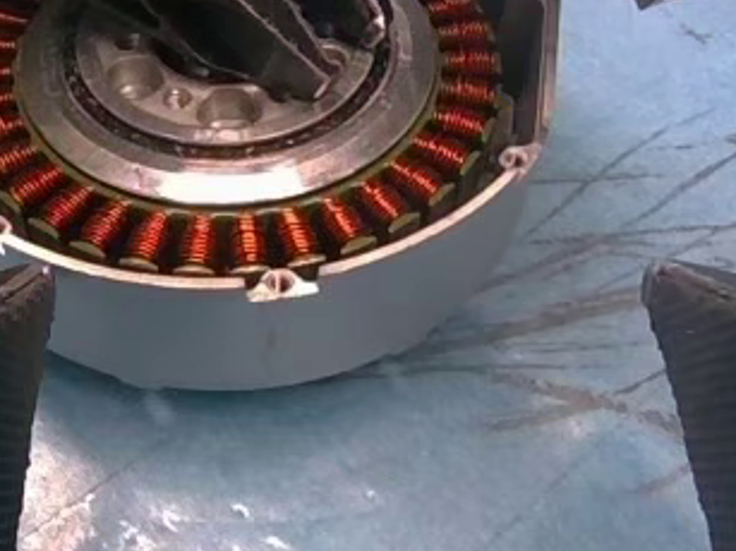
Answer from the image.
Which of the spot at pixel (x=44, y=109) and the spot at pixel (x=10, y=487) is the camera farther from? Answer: the spot at pixel (x=44, y=109)
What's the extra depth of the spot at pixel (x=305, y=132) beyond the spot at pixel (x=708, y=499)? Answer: 2.5 centimeters
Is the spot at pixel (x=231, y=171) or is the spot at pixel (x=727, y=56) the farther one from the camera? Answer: the spot at pixel (x=727, y=56)
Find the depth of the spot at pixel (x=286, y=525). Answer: 12.4 centimeters
